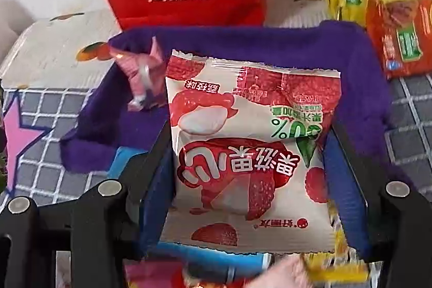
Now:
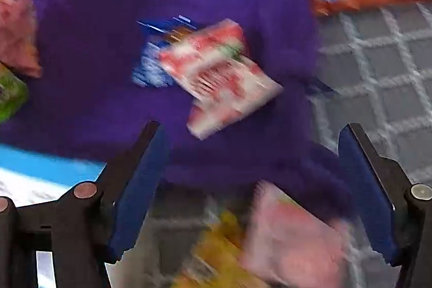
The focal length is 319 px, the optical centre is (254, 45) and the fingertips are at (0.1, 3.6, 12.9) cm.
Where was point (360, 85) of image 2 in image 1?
[412, 124]
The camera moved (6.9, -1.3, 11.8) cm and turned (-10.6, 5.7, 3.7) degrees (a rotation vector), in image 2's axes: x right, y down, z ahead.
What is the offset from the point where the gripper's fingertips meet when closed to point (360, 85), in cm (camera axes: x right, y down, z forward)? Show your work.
Match in image 1: (412, 124)
Lens distortion: too large to triangulate
Depth by eye ~ 23.2 cm
Right of the camera ~ 8.1 cm
Down from the camera ~ 3.0 cm
Offset = (right, down, depth) - fingertips = (8.1, 3.0, 23.2) - (0.1, 3.6, 12.9) = (8.0, -0.6, 10.3) cm
Between the fingers? no
